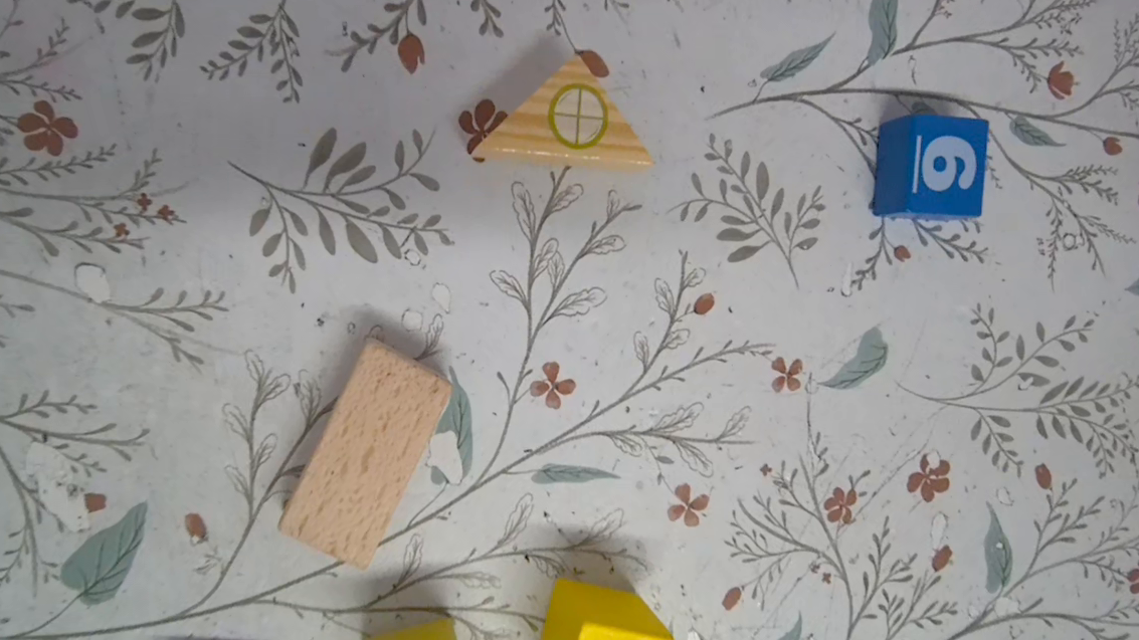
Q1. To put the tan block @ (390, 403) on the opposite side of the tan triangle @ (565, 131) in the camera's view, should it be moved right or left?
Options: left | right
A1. right

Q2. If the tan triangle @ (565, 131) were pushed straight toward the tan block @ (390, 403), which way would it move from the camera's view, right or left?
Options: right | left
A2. left

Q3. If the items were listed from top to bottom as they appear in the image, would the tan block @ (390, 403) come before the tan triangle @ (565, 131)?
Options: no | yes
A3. no

